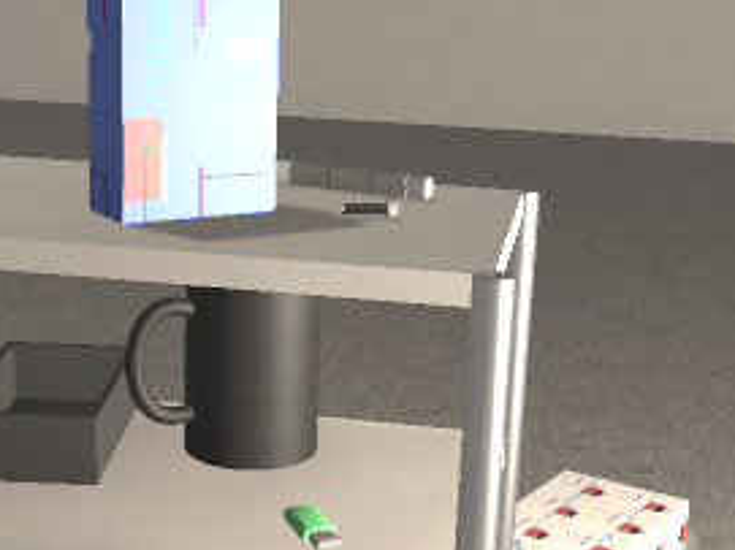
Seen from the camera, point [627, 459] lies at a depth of 167.6 cm.
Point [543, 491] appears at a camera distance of 130.0 cm.
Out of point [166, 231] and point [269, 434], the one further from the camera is point [269, 434].
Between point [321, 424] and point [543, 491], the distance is 51.1 cm.
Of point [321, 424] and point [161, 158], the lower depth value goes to point [161, 158].
